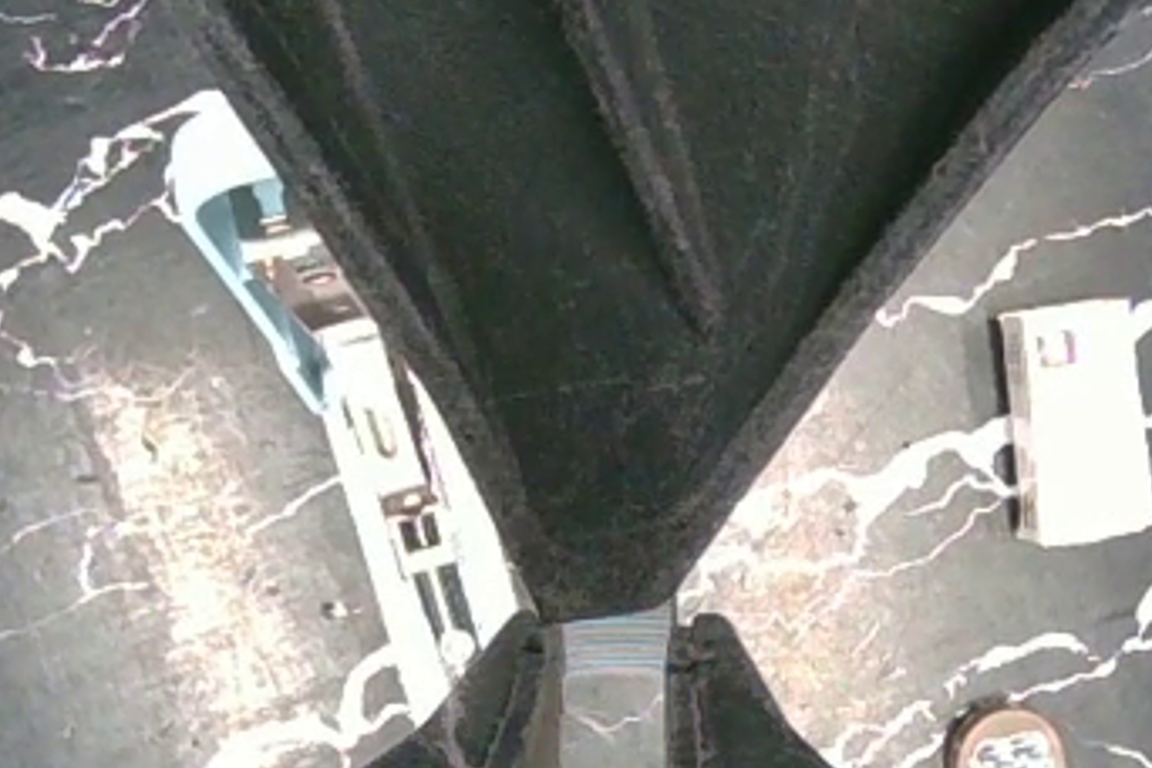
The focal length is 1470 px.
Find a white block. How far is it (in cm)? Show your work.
Location: (1069, 341)
Edges: (1060, 308), (1090, 541)
Span in pixels = √((1090 - 1060)² + (541 - 308)²) = 235 px
Physical span ≈ 5.5 cm
Depth = focal length · physical span / span in pixels = 1470 · 5.5 / 235 = 34.4 cm
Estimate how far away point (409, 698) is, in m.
0.34
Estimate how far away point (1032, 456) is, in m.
0.34
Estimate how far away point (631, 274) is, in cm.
11.2
